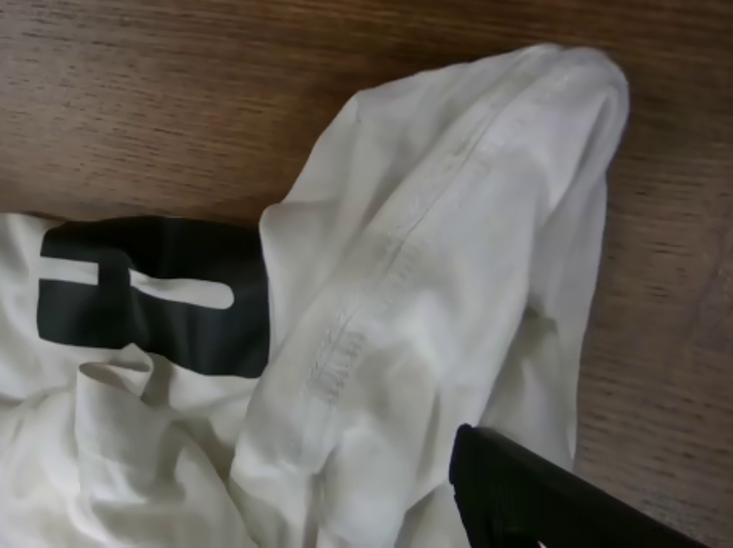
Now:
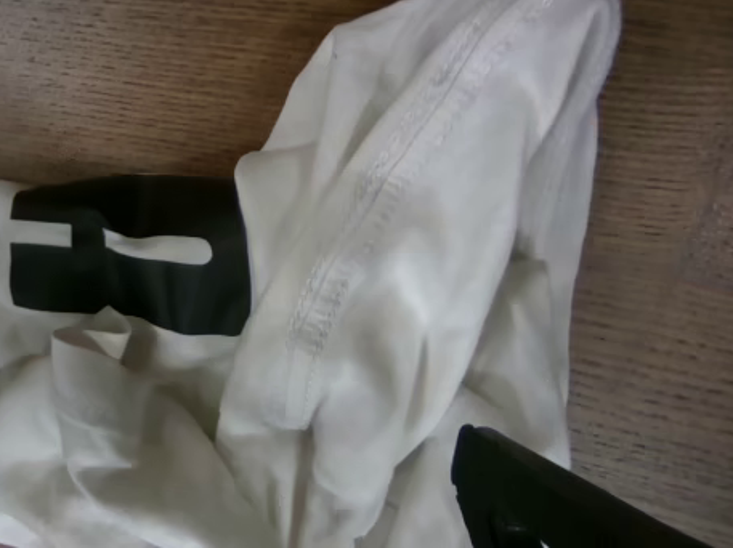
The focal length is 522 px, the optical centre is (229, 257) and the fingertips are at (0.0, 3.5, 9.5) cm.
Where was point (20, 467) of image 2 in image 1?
[36, 500]
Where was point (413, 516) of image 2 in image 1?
out of view
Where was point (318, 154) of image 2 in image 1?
[340, 210]
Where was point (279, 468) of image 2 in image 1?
[290, 511]
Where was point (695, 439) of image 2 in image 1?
[701, 498]
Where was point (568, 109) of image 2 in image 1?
[579, 182]
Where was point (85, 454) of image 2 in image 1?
[100, 487]
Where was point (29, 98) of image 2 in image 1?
[63, 139]
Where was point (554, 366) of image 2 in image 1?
[562, 421]
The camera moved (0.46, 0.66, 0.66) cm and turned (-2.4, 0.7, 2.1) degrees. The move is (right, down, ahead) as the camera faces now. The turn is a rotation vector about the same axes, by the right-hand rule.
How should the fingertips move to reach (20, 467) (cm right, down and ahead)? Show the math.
Same point in image 1: (36, 500)
Lens distortion: small
With the camera's turn undone = (36, 500) rotated by (2.4, -0.7, -2.1) degrees = (41, 482)
Shift in x = 41 - 20 = 21 px
Pixels from centre = 41 - 229 = -188 px
Depth = (focal length × move right - pixels from centre × move ahead) / shift = (522 × 0.46 - (-188) × 0.66) / 21 = (240.12 - (-124.08)) / 21 = 364.2 / 21 = 17.3 cm
Right of the camera = (x - centre x) × depth / focal length = (20 - 229) × 17.3 / 522 = -6.9 cm
Down from the camera = (y - centre y) × depth / focal length = (467 - 257) × 17.3 / 522 = 7.0 cm
Offset = (right, down, depth) - fingertips = (-6.9, 7.0, 17.3) - (0.0, 3.5, 9.5) = (-6.9, 3.5, 7.8) cm
Between the fingers? no
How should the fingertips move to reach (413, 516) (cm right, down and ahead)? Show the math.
Same point in image 1: out of view, so can't triangulate
Depth by eye ≈ 14.4 cm
Right of the camera = (x - centre x) × depth / focal length = (413 - 229) × 14.4 / 522 = 5.1 cm
Down from the camera = (y - centre y) × depth / focal length = (516 - 257) × 14.4 / 522 = 7.1 cm
Offset = (right, down, depth) - fingertips = (5.1, 7.1, 14.4) - (0.0, 3.5, 9.5) = (5.1, 3.6, 4.9) cm
Between the fingers? no
